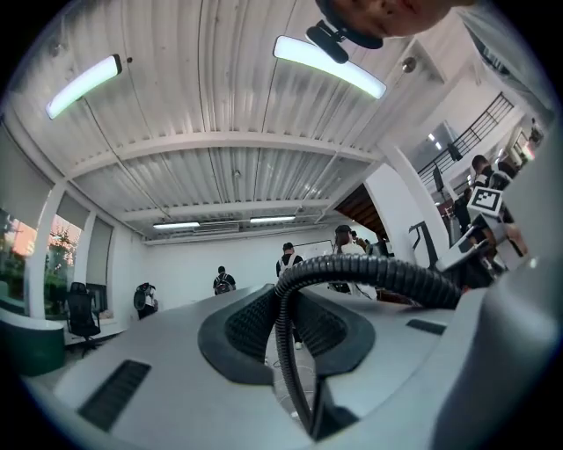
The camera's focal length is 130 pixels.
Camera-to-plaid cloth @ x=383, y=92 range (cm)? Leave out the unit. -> No plaid cloth in view.
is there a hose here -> Yes.
